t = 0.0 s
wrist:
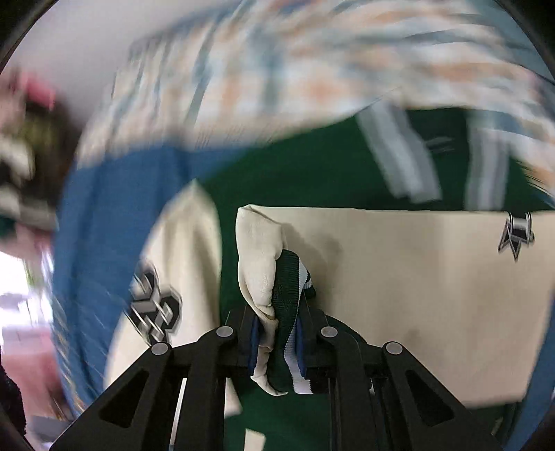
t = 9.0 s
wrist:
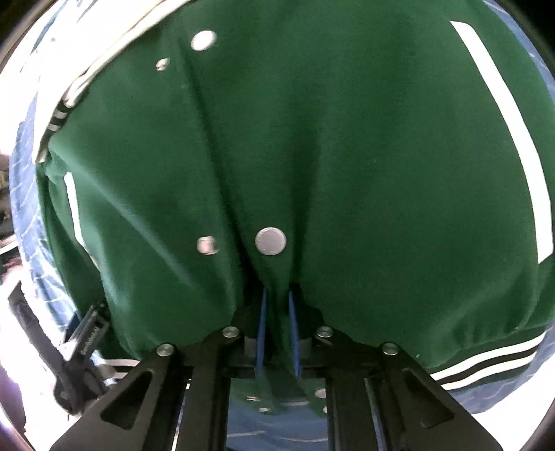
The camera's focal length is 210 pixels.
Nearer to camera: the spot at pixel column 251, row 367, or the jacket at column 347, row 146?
the spot at pixel column 251, row 367
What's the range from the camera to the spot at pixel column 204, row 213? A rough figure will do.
10 cm
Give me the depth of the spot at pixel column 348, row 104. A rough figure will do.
8 cm
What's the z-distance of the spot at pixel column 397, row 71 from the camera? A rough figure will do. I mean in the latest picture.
7 cm
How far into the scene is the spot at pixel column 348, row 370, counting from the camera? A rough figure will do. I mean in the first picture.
6 cm
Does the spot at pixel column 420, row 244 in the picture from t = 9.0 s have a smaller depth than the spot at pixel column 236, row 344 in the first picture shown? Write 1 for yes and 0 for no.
0
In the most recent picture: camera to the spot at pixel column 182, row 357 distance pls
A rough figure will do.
7 cm
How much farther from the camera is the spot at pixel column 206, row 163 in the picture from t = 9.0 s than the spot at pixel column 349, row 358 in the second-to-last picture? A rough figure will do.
3 cm
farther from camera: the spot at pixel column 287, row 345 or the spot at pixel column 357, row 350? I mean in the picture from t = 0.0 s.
the spot at pixel column 287, row 345
